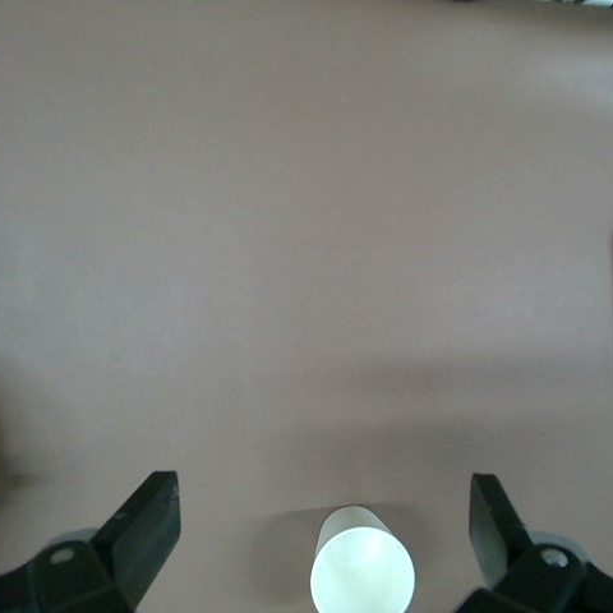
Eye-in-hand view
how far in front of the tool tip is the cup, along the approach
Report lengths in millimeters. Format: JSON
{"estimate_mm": 193}

